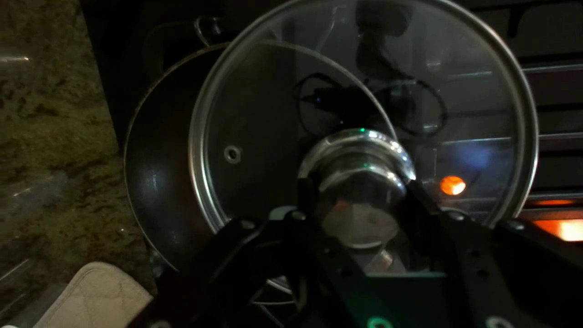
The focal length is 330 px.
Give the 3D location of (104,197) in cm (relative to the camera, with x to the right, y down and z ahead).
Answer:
(-20.9, 3.6, 36.9)

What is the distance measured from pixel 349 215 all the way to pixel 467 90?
0.097 meters

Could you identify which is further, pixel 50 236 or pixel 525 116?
pixel 50 236

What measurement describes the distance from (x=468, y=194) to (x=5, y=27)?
1.392ft

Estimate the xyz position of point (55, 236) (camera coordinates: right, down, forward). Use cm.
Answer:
(-27.9, 8.3, 39.2)

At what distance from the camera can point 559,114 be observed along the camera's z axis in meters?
0.250

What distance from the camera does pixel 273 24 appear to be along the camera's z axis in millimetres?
173

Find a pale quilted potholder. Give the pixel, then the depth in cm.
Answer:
(100, 296), 40.1 cm

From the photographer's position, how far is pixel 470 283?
0.271 ft

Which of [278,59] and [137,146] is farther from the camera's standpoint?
[137,146]

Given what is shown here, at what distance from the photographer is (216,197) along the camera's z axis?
21.6 centimetres

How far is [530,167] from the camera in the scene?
18.6 cm

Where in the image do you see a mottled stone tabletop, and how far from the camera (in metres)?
(54,91), 0.334 metres

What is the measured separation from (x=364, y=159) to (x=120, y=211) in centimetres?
31.5

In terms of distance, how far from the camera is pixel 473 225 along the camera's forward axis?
120 mm

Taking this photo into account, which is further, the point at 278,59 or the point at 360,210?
the point at 278,59

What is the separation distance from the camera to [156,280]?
390 millimetres

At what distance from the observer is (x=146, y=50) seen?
0.922 ft

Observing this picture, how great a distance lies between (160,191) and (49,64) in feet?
0.629
